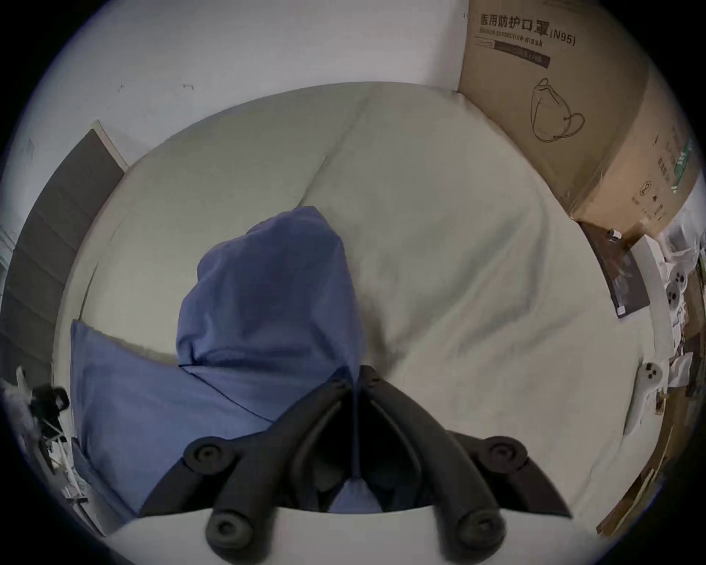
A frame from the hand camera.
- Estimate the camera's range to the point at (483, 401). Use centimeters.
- 11.6 centimeters
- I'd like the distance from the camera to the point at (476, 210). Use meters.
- 0.189 meters
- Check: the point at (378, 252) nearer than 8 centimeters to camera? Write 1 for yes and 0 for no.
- 0
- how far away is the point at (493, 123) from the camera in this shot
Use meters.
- 0.311 meters
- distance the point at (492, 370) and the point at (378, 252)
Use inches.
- 5.2 inches
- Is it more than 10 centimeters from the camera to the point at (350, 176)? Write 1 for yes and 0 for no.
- 1
